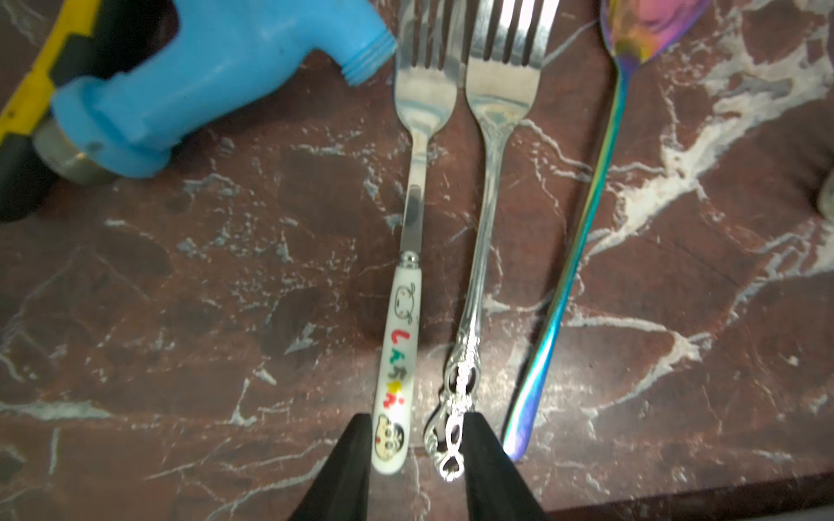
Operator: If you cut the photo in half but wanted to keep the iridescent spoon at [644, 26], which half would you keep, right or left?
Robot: right
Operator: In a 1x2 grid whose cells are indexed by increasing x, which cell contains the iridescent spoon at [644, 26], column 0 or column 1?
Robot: column 1
